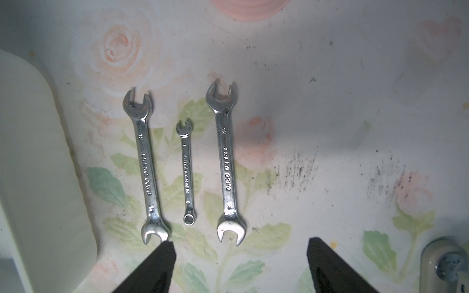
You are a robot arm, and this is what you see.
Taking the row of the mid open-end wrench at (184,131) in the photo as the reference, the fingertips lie below it.
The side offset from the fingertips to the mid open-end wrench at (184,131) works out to 51 millimetres to the left.
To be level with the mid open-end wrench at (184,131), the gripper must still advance 88 millimetres.
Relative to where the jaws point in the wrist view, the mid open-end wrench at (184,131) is 31 millimetres up.
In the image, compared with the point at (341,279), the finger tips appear higher.
